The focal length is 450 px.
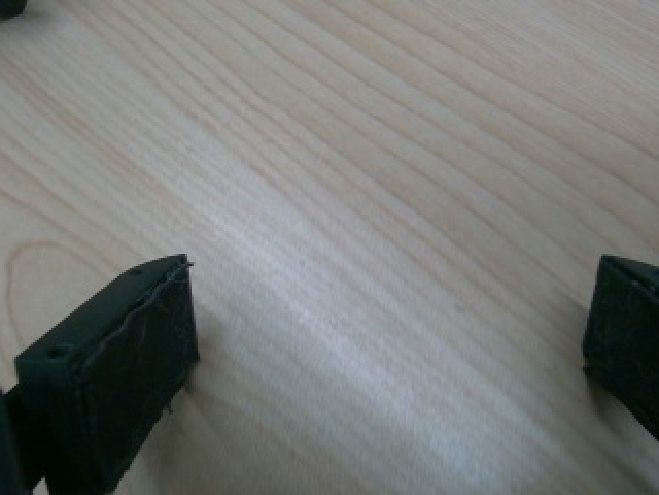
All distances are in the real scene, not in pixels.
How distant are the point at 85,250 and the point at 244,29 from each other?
0.090 m

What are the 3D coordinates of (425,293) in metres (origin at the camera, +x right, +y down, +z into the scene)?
(0.023, 0.011, 0.105)

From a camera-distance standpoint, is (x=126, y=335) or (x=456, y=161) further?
(x=456, y=161)

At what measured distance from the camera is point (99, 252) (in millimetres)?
114

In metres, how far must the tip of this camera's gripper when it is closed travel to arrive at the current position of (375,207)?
0.018

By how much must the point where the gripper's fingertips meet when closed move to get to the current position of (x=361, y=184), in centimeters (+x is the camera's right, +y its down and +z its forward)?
(-0.6, -2.3, 0.8)

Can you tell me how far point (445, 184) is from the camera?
0.119 meters

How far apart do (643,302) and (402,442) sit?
51 mm

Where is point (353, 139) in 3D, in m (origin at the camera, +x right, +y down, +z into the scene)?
(0.007, -0.031, 0.128)

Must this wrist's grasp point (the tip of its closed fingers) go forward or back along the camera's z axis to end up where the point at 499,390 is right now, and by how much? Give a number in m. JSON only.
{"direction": "back", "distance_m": 0.019}

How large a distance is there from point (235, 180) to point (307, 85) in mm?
40

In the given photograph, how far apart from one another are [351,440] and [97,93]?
0.411ft

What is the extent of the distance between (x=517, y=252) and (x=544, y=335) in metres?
0.021

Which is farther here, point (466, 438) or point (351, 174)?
point (351, 174)

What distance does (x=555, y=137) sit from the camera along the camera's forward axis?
0.408 feet

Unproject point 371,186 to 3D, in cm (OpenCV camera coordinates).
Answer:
(1.1, -1.6, 12.0)

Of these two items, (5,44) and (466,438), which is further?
(5,44)

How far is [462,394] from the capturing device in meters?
0.093

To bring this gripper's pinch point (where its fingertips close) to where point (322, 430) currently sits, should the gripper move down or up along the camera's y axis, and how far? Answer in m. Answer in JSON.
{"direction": "down", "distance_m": 0.031}

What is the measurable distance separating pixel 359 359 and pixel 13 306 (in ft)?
0.269

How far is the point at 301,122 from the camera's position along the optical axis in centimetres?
13.1

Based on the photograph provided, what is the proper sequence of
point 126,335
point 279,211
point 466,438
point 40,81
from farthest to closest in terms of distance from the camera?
point 40,81 > point 279,211 > point 466,438 > point 126,335

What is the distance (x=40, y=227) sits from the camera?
11.8cm

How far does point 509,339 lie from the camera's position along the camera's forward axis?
0.323 ft

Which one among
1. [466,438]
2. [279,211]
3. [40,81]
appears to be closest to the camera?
[466,438]

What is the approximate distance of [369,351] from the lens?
0.325 ft

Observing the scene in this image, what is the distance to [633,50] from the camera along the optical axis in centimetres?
14.0
